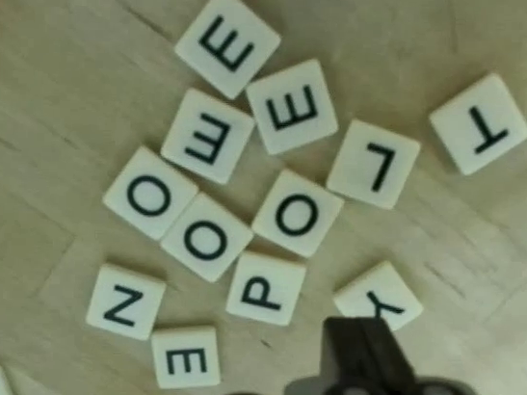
(1) How wide is one of the loose tiles, so I know how far to open the claw? No need to be exact.
Solution: 2 cm
